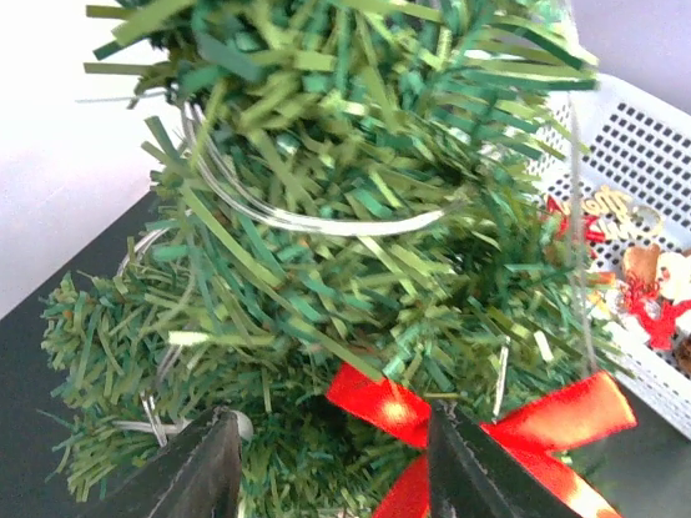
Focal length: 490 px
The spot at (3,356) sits 459 mm from the camera.
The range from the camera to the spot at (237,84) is 76 mm.
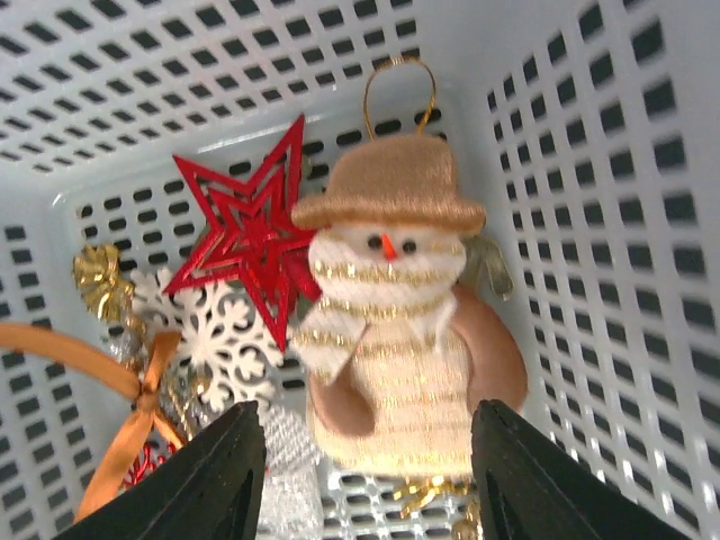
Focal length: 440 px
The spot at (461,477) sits 178 mm from the camera.
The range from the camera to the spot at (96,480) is 178 mm.
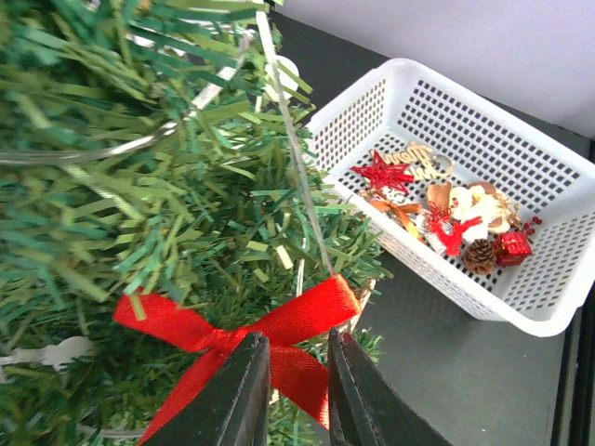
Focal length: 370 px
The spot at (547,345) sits 448 mm from the camera.
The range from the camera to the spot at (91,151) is 70 mm.
